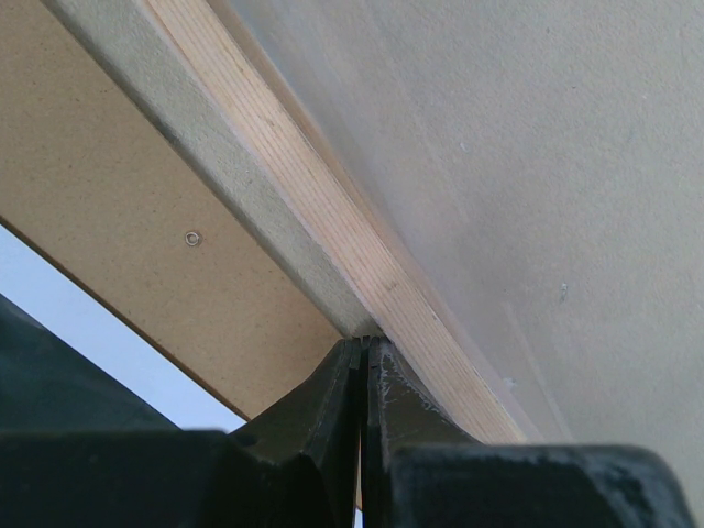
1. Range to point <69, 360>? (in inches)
5.9 in.
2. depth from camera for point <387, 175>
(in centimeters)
14.6 cm.
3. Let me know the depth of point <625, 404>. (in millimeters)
160 mm.
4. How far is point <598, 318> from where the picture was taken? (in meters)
0.155 m.
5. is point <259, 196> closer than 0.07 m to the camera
No.
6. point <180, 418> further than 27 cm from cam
No.
